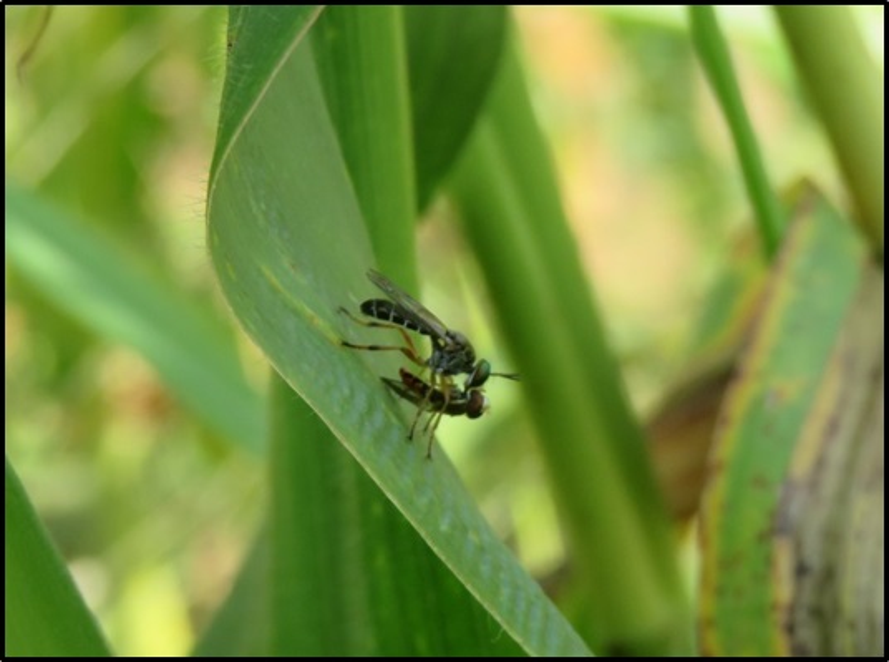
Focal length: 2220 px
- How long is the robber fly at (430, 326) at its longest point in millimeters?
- 13 mm
